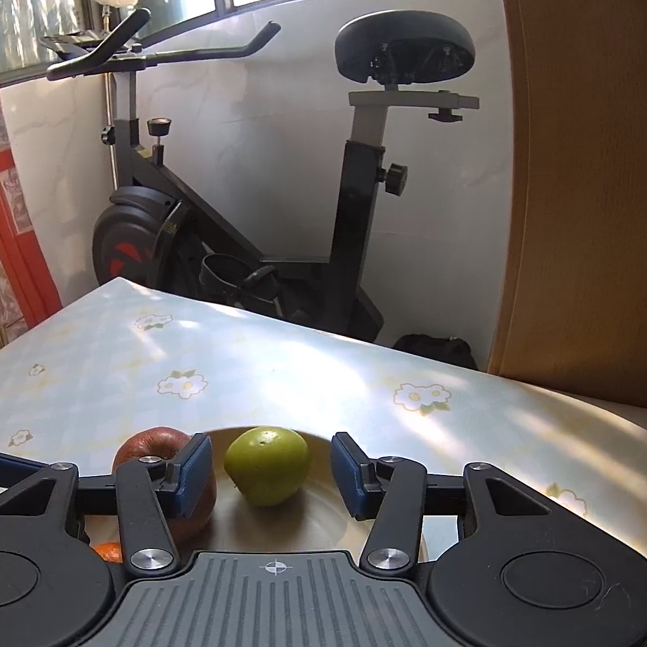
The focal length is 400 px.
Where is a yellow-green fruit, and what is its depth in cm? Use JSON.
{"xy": [267, 462], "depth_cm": 20.3}
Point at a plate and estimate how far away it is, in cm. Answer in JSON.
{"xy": [311, 521], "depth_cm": 21.4}
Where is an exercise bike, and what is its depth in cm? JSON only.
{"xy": [159, 236], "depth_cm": 86.8}
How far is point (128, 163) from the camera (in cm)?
85.7
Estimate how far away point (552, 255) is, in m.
0.247
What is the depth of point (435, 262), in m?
0.893
